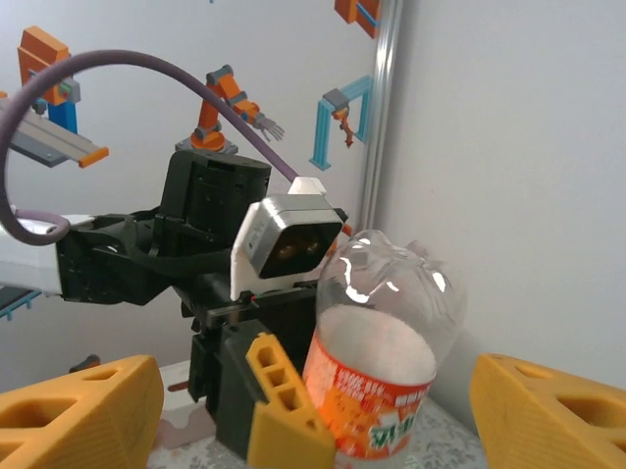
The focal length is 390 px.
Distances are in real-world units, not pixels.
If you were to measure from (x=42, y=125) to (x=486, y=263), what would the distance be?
2.735 feet

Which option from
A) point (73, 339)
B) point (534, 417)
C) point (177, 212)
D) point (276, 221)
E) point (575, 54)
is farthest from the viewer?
point (73, 339)

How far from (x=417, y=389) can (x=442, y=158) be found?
0.768 m

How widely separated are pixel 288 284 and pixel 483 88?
0.689 metres

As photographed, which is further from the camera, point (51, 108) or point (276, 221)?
point (51, 108)

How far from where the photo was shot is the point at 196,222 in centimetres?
27.2

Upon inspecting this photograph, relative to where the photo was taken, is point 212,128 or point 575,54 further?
point 212,128

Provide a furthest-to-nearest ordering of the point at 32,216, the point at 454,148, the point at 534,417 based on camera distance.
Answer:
the point at 454,148 > the point at 32,216 > the point at 534,417

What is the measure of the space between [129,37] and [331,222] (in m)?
0.636

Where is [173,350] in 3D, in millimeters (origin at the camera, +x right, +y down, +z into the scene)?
(-308, 256, 848)

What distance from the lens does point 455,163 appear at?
0.819 m

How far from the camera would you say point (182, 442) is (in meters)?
0.676

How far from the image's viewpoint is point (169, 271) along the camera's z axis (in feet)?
0.862

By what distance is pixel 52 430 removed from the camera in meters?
0.061

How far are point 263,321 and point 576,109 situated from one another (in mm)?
646

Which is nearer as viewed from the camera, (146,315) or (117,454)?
(117,454)

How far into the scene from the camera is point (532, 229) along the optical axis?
0.686 m

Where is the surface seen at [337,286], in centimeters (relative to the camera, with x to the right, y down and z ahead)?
(1.0, 2.2, 16.6)

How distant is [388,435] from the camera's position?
16.2 centimetres

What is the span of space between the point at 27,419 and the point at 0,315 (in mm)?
766

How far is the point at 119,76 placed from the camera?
65.6 centimetres

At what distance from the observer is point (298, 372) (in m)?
0.242

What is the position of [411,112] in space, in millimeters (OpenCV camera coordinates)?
(235, -291, 919)
